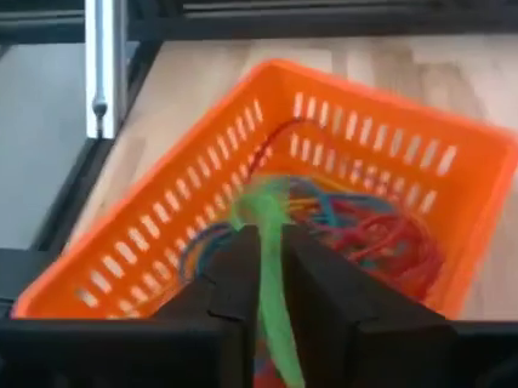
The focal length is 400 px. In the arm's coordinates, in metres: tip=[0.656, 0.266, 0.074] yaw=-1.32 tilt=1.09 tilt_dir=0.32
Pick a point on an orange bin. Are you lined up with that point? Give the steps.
Orange bin: at (403, 152)
Going straight down, the gripper lands at: (282, 334)
Error right in the picture ≈ 0.059 m
Error up in the picture ≈ 0.059 m
Picture right, in the arm's axes = (cos(yaw), sin(yaw)) = (cos(-1.32), sin(-1.32)) = (0.248, -0.969)
Picture up, in the arm's axes = (-sin(yaw), cos(yaw)) = (0.969, 0.248)
Move = error right × picture right + error up × picture up = 0.059 × (0.248, -0.969) + 0.059 × (0.969, 0.248) = (0.072, -0.043) m
Goal = tip + move = (0.656, 0.266) + (0.072, -0.043) = (0.728, 0.223) m
Length of the move = √(0.072² + (-0.043)²) = 0.084 m
Lined up (within 0.02 m)? 0.084 ≥ 0.02, so no
